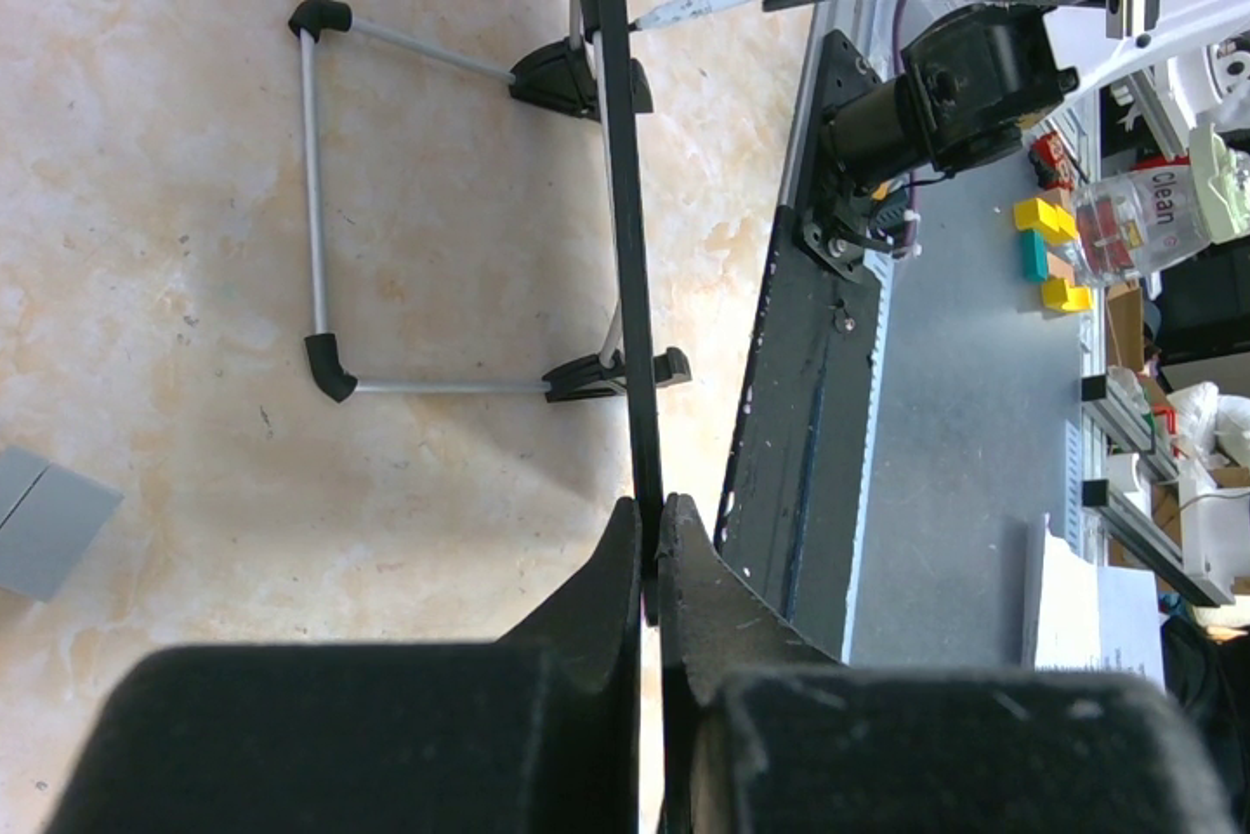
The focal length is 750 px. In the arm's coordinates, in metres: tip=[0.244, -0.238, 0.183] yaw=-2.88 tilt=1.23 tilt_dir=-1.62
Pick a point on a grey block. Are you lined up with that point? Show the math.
Grey block: pixel (28, 560)
Spot straight below the gripper: (359, 555)
Offset right in the image ≈ -0.096 m
Offset up in the image ≈ -0.007 m
Image right, in the arm's axes = (cos(yaw), sin(yaw)) = (cos(-2.88), sin(-2.88)) = (-0.966, -0.259)
Image up, in the arm's axes = (-sin(yaw), cos(yaw)) = (0.259, -0.966)
Move = offset right · image right + offset up · image up = -0.096 · (-0.966, -0.259) + (-0.007) · (0.259, -0.966) = (0.091, 0.032) m
New position = tip + move = (0.244, -0.238) + (0.091, 0.032) = (0.335, -0.206) m
Distance to move = √(0.091² + 0.032²) = 0.096 m
Lined up (within 0.02 m)? 0.096 ≥ 0.02, so no
